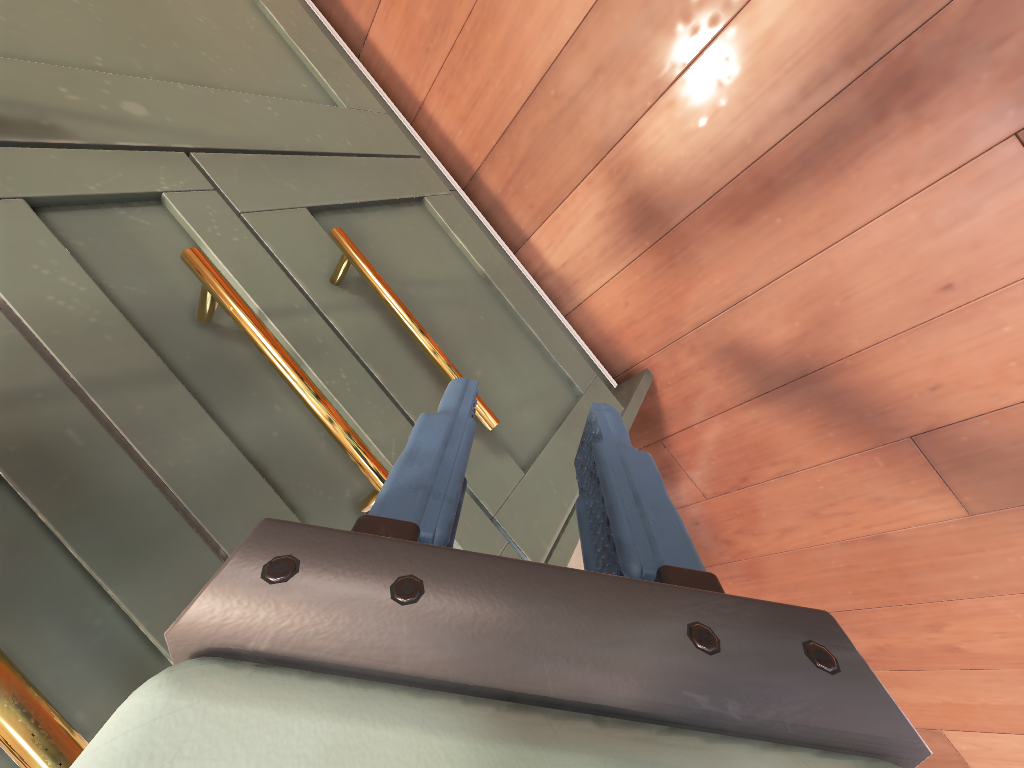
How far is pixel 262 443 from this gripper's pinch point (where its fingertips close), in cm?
19.3

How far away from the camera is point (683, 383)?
65.4 cm

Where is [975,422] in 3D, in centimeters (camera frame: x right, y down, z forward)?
(58.4, 4.8, 50.1)

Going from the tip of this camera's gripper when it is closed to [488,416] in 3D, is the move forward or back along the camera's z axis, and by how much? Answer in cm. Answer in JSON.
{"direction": "forward", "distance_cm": 16.5}

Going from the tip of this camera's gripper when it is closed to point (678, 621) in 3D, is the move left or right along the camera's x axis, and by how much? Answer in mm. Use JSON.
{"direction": "right", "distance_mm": 18}

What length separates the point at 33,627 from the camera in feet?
0.540

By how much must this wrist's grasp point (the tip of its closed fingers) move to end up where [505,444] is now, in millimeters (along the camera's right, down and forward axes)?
(-13, 44, 234)

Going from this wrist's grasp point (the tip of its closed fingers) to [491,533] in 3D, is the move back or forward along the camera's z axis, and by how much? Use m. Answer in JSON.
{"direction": "forward", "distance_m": 0.165}

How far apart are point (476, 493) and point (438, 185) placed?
408 millimetres

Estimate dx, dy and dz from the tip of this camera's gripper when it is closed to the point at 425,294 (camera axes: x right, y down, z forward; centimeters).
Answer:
(-9.7, -10.9, 26.4)

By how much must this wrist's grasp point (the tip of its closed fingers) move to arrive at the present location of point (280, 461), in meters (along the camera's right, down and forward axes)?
(-0.154, 0.035, 0.101)

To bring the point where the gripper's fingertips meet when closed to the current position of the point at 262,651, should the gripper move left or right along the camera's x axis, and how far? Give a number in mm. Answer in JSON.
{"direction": "left", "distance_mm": 35}

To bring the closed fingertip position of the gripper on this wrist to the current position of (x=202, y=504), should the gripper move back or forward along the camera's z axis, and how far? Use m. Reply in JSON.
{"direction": "forward", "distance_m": 0.059}

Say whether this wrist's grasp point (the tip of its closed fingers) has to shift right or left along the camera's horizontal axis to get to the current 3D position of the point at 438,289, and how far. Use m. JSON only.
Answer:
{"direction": "left", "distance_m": 0.087}

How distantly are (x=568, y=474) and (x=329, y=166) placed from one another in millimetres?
399

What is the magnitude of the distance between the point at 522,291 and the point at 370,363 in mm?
267

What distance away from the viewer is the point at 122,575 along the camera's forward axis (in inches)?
7.16

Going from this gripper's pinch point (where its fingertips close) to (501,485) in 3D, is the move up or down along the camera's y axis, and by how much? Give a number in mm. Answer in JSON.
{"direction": "down", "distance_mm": 74}

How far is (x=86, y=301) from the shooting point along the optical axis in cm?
22.3

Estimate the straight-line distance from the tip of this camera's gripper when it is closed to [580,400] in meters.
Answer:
0.349
